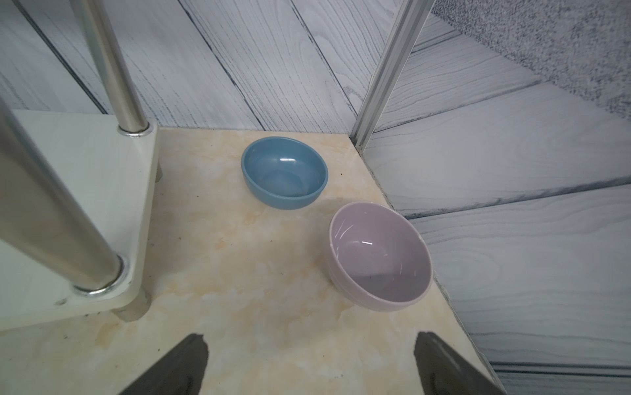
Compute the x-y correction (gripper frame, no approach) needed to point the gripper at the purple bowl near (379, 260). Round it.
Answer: 3 in to the right and 3 in down
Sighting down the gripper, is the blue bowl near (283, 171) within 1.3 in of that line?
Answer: nope
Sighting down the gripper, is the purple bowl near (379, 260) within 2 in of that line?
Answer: nope
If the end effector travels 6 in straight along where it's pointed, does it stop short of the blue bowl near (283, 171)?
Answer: yep
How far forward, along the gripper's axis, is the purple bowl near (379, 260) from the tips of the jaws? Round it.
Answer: 6 in
